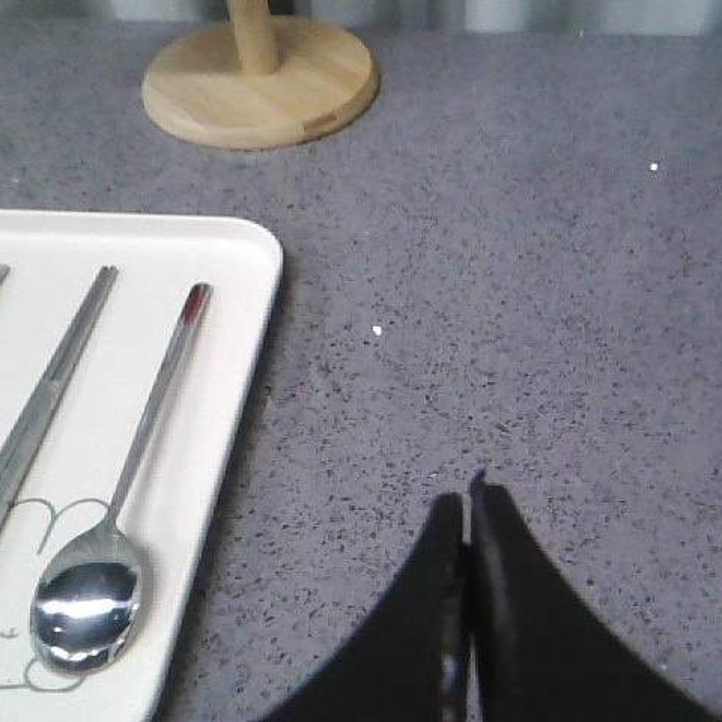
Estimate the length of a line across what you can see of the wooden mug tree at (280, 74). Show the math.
Physical size: about 15.0 cm
Endpoints: (146, 74), (376, 74)
Apparent size = 376 - 146 = 230 px
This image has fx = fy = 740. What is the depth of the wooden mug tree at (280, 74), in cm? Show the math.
Depth = focal length * physical size / apparent size = 740 * 15.0 / 230 = 48.3 cm
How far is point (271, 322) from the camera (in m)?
0.357
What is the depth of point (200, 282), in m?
0.371
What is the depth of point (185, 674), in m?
0.250
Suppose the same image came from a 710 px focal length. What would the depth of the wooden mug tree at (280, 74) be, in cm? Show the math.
Depth = focal length * physical size / apparent size = 710 * 15.0 / 230 = 46.3 cm
